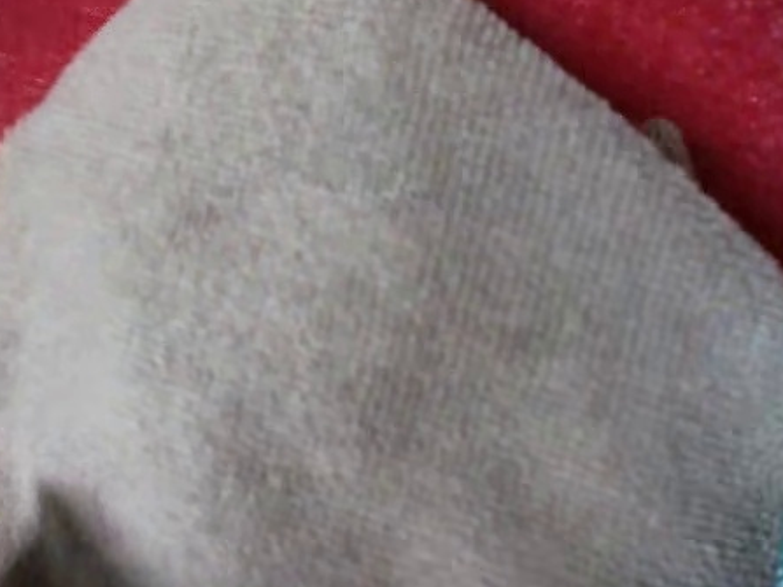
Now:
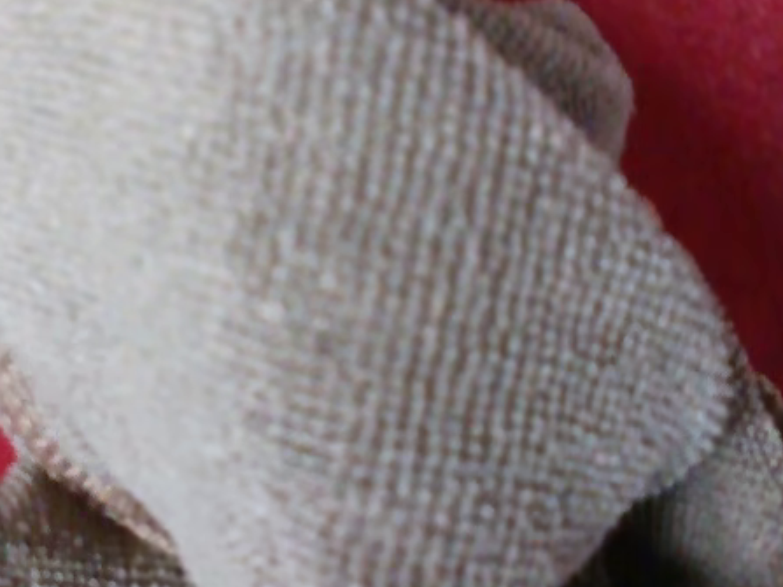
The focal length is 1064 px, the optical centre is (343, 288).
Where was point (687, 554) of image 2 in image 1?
moved
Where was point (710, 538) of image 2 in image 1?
moved
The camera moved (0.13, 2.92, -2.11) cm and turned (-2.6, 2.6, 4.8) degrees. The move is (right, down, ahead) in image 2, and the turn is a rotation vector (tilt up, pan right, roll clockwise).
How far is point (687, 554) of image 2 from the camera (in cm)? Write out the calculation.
Same point in image 1: it moved, so can't triangulate
Depth ≈ 10.1 cm
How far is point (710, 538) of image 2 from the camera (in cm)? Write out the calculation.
Same point in image 1: it moved, so can't triangulate
Depth ≈ 10.0 cm
